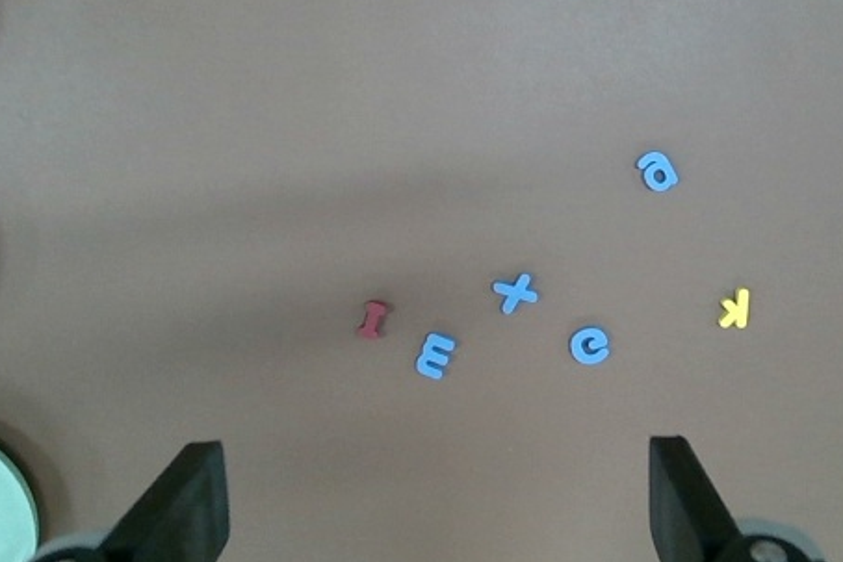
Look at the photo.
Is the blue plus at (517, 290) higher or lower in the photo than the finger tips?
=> Higher.
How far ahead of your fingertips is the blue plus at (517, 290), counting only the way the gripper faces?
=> 43.0 cm.
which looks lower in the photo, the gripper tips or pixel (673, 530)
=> Pixel (673, 530).
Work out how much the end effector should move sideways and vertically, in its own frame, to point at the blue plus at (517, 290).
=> Right 4.0 cm / down 7.7 cm.
